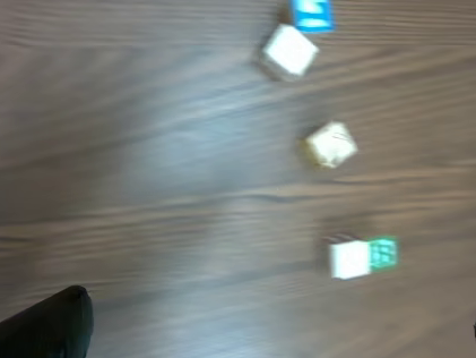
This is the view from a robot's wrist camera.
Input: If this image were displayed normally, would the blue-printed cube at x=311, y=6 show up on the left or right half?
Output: right
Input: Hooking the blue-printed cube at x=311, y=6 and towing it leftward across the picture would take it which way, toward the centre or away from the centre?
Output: toward the centre
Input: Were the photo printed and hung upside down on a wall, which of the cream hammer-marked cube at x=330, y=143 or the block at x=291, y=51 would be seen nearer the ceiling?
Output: the cream hammer-marked cube
